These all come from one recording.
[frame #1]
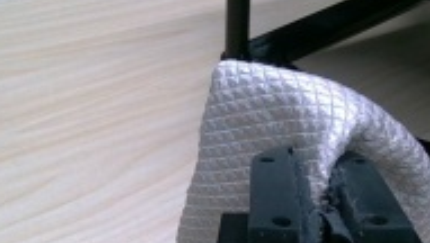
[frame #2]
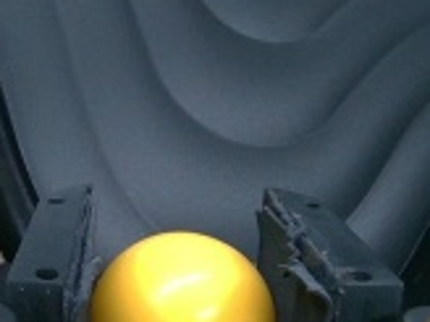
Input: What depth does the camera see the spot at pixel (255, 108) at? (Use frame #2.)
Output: 17.7 centimeters.
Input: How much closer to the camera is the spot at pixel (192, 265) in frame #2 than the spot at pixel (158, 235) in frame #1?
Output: 17.0 centimeters.
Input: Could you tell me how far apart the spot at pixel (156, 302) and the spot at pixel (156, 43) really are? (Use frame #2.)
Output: 10.3 centimeters.
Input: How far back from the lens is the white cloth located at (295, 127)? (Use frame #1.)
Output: 10.9 centimeters.
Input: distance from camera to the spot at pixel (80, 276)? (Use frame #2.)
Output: 8.0 centimeters.
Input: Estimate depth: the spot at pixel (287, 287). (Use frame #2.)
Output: 9.1 centimeters.
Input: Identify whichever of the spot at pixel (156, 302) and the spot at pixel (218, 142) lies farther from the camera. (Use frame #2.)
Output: The spot at pixel (218, 142).
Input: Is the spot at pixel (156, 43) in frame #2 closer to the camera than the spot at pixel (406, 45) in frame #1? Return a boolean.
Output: True
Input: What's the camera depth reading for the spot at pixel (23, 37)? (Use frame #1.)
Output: 39.7 centimeters.
